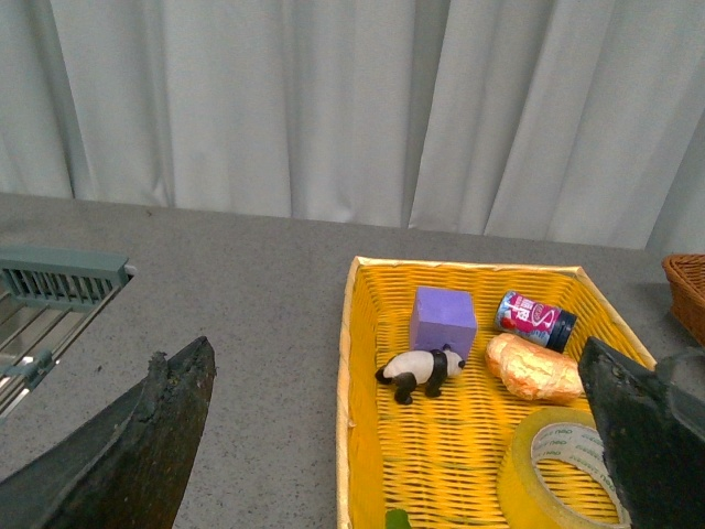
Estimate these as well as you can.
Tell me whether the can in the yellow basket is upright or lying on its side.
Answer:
The can is lying on its side.
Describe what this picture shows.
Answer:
A yellow woven basket holding a few assorted items sits on a grey speckled surface in front of a pale curtain, with dark gripper fingers at the sides, a grey-green rack on the left and part of a brown basket on the right.
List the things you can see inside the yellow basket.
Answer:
Purple block, can, toy panda, bread-like item, roll of yellow tape, partly visible green item
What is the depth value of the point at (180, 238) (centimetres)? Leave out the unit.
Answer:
67.5
